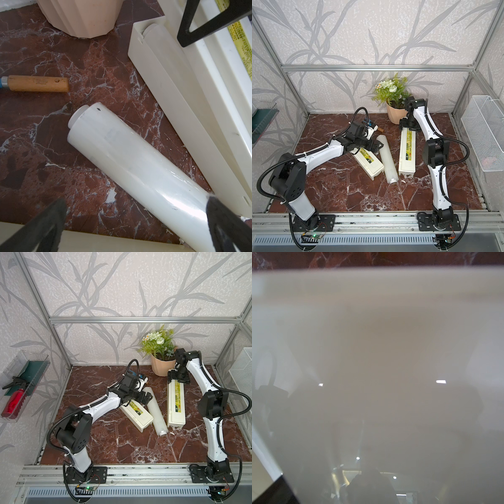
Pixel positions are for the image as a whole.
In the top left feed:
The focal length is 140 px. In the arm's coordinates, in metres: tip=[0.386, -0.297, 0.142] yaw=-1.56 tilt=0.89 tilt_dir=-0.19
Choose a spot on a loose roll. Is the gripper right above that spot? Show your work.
Loose roll: pixel (131, 161)
Where the gripper would land: (114, 195)
Gap right in the image ≈ 0.011 m
Gap up in the image ≈ 0.038 m
Image right, in the arm's axes = (cos(yaw), sin(yaw)) = (cos(-1.56), sin(-1.56)) = (0.011, -1.000)
Image up, in the arm's axes = (-sin(yaw), cos(yaw)) = (1.000, 0.011)
Move = gap right * image right + gap up * image up = 0.011 * (0.011, -1.000) + 0.038 * (1.000, 0.011) = (0.038, -0.011) m
New position = tip + move = (0.386, -0.297) + (0.038, -0.011) = (0.424, -0.308) m
Distance to move = sqrt(0.038^2 + (-0.011)^2) = 0.040 m
Lined up (within 0.02 m)? 0.040 >= 0.02, so no
